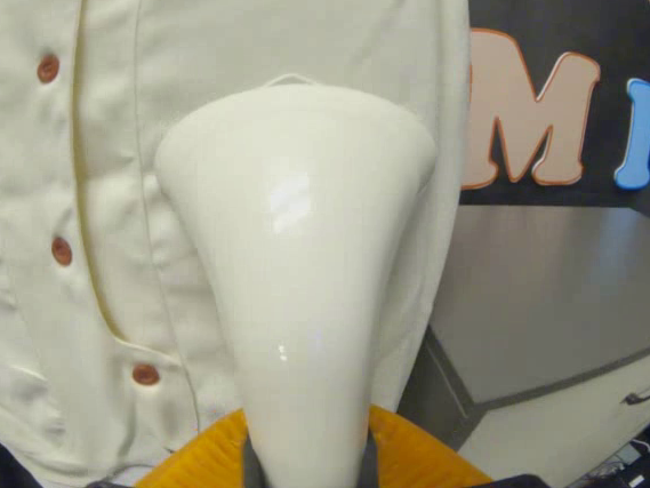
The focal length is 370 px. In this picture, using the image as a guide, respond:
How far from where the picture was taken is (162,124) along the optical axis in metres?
0.143

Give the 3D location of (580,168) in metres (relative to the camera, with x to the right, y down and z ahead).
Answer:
(0.529, -0.183, 0.631)

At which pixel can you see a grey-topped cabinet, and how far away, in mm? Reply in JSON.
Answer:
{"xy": [582, 295], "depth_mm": 271}

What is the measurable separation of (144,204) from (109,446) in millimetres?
210

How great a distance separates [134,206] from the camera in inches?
6.08

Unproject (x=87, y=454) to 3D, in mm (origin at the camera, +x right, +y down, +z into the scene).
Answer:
(-185, 187, 202)

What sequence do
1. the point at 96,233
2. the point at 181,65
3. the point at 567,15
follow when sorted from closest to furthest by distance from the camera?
the point at 181,65
the point at 96,233
the point at 567,15

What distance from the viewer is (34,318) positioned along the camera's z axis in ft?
0.548

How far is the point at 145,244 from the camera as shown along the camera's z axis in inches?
6.32

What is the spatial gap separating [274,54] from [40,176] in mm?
129

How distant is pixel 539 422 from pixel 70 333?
0.314m

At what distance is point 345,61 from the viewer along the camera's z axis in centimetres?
14.5

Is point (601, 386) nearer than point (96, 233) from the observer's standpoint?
No

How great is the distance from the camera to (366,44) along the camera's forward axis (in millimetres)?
143

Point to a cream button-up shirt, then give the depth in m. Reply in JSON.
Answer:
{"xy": [56, 125], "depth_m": 0.134}

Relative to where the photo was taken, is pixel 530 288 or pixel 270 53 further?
pixel 530 288

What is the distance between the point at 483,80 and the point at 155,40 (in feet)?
1.780

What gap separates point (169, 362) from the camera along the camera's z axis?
18.2 centimetres

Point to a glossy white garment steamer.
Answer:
(302, 285)

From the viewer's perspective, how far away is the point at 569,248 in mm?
363
